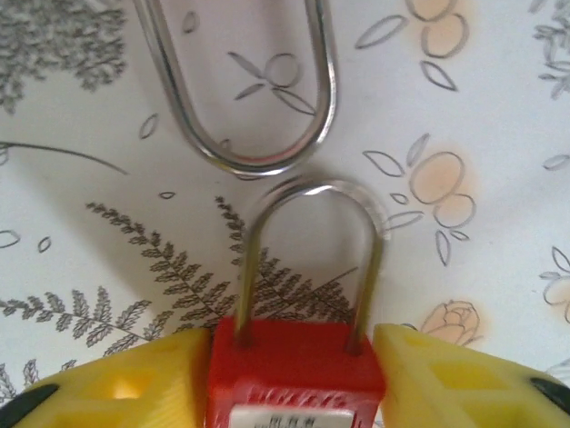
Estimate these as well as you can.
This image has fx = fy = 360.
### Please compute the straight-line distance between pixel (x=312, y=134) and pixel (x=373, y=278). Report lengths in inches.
1.6 inches.

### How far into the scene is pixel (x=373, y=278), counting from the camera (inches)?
3.5 inches.

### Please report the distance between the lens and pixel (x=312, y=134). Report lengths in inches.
3.0 inches.

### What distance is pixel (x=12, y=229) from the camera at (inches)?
3.1 inches.

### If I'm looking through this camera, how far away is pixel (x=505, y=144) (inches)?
3.1 inches.

